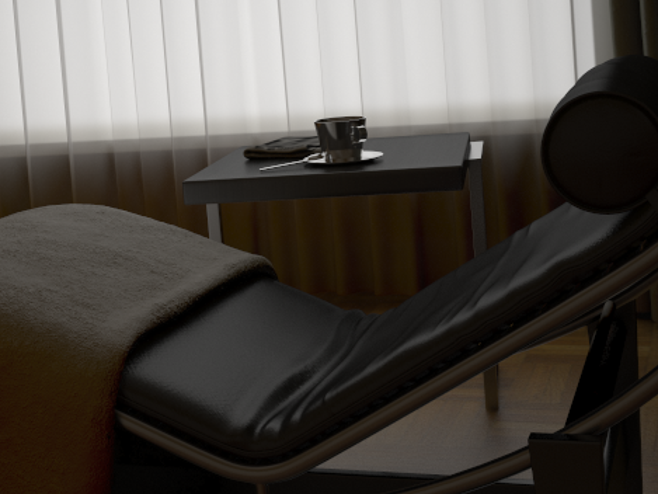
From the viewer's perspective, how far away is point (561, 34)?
10.1 feet

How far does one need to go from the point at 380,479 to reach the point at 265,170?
719mm

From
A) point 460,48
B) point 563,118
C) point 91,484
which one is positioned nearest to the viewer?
point 563,118

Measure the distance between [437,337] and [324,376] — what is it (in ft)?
1.08

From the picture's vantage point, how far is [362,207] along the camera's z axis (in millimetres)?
3329

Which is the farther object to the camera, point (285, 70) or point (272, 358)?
point (285, 70)

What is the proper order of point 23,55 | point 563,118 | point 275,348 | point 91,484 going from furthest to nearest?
point 23,55
point 275,348
point 91,484
point 563,118

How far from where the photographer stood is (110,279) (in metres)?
1.75

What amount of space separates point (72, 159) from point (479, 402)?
1.50m

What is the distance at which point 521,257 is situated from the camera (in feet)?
5.19

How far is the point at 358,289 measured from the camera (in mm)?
3366

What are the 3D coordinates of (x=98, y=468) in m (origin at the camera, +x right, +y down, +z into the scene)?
(-0.28, 0.26, 1.51)

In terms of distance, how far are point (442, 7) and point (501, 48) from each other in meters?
0.18

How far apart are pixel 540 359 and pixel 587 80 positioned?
1454 millimetres

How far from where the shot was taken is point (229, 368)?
5.39 ft

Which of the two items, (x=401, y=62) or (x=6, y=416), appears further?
(x=401, y=62)

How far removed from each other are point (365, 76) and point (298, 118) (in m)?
0.22

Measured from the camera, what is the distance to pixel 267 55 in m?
3.29

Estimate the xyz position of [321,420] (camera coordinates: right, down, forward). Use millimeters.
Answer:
(-9, 197, 1456)

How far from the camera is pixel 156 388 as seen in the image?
153cm

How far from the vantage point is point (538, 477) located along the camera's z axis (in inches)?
53.4

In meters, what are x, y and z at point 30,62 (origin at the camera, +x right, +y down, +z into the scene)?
(-0.86, -0.53, 3.48)
